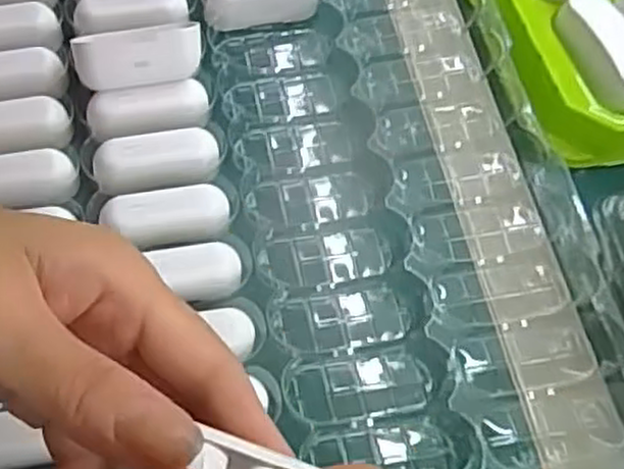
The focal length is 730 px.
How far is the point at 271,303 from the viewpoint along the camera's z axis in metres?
0.359

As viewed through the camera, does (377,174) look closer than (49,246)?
No

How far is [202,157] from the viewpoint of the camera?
36.1 cm

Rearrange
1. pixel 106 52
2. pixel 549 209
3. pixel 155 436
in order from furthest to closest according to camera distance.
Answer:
pixel 549 209, pixel 106 52, pixel 155 436

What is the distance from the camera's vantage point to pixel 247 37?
41.6 centimetres

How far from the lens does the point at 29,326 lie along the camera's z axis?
0.173 m

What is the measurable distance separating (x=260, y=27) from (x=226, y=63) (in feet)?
0.119

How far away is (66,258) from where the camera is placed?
18.7 centimetres

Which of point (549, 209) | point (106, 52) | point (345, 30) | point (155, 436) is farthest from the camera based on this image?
point (345, 30)

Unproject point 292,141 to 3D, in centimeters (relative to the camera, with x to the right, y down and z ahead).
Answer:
(-1.2, -5.0, 39.8)

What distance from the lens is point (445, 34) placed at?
43.5 cm

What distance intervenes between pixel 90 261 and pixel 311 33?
10.69 inches

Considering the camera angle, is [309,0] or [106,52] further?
[309,0]

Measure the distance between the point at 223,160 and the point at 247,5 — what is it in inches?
3.86

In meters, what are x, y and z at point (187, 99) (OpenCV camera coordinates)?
(-0.064, -0.069, 0.369)

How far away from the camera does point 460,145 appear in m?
0.408

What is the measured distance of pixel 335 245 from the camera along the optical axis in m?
0.382

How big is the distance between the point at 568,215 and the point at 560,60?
0.095 m

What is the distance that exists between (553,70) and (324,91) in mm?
118

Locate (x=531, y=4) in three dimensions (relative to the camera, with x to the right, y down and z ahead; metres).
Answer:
(0.118, -0.129, 0.431)

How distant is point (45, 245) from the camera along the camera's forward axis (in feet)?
0.613

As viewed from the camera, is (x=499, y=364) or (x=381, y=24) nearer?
(x=499, y=364)

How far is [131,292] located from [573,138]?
304 mm
